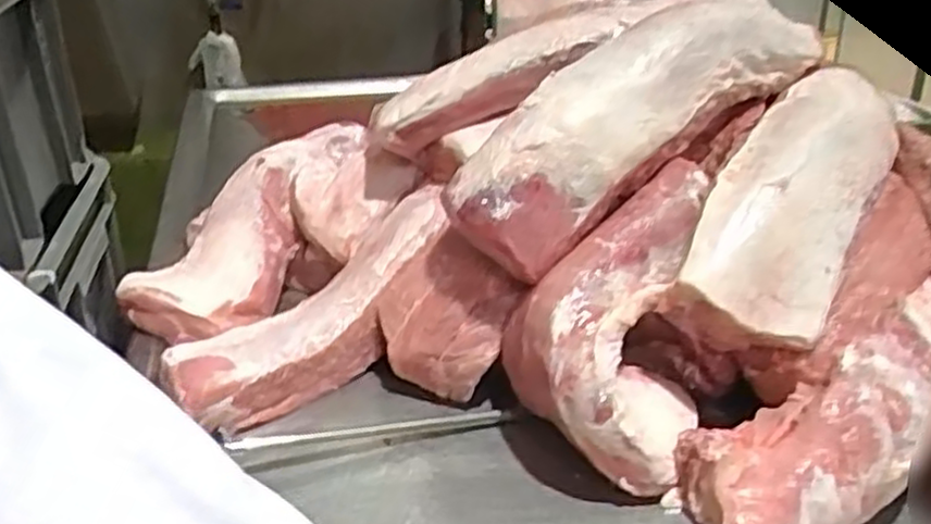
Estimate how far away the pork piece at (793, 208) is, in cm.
81.3
